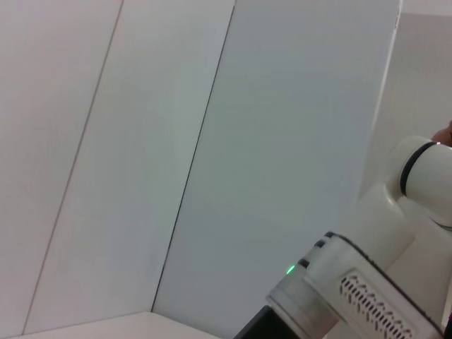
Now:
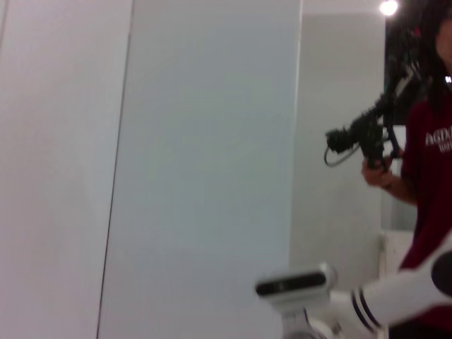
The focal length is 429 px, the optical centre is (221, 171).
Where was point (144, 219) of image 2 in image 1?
[218, 178]
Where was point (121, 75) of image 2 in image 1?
[220, 46]
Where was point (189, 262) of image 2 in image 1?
[252, 223]
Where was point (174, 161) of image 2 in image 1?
[254, 130]
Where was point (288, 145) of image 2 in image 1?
[366, 130]
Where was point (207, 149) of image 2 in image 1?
[286, 123]
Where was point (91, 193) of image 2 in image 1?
[177, 144]
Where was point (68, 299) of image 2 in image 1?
[144, 229]
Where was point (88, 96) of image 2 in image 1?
[189, 58]
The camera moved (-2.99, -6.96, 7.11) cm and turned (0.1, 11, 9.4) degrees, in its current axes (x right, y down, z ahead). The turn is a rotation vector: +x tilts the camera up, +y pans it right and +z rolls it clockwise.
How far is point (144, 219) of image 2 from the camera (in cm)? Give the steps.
Match in image 1: (218, 178)
Lens distortion: small
Without the rotation = (218, 178) rotated by (-0.1, -11, -9.4) degrees = (136, 186)
Shift in y = 186 - 219 = -33 px
Pixels from centre = 186 - 171 = 15 px
Depth = (focal length * move down - pixels from centre * move ahead) / shift = (429 * (-6.96) - 15 * 7.11) / (-33) = (-2985.84 - 106.65) / (-33) = -3092.49 / (-33) = 93.7 cm
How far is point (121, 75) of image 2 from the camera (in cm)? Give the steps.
Match in image 1: (220, 46)
Lens distortion: small
Without the rotation = (220, 46) rotated by (-0.1, -11, -9.4) degrees = (116, 53)
Shift in y = 53 - 75 = -22 px
Pixels from centre = 53 - 171 = -118 px
Depth = (focal length * move down - pixels from centre * move ahead) / shift = (429 * (-6.96) - (-118) * 7.11) / (-22) = (-2985.84 - (-838.98)) / (-22) = -2146.86 / (-22) = 97.6 cm
